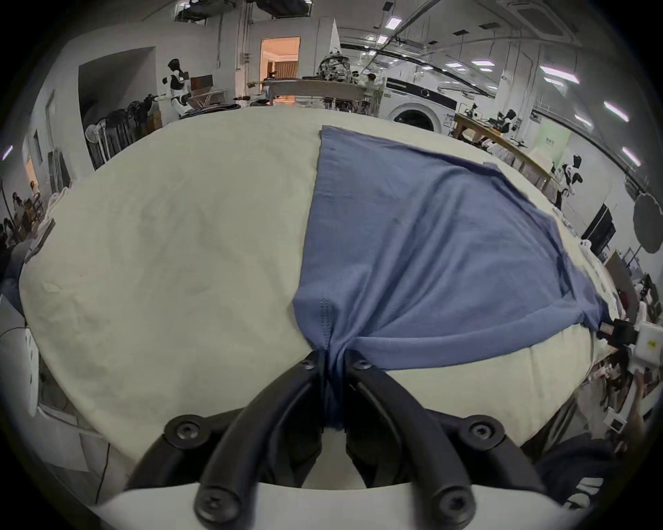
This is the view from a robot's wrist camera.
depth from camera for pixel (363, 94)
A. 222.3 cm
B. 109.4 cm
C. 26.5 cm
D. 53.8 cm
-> B
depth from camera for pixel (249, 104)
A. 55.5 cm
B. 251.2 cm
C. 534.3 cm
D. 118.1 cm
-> B
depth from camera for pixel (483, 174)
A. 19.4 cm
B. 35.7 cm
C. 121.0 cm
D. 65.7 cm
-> B
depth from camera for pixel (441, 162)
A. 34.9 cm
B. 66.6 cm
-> A
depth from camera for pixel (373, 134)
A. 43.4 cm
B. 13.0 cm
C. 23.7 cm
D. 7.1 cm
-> A
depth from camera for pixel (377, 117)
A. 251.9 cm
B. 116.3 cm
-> B
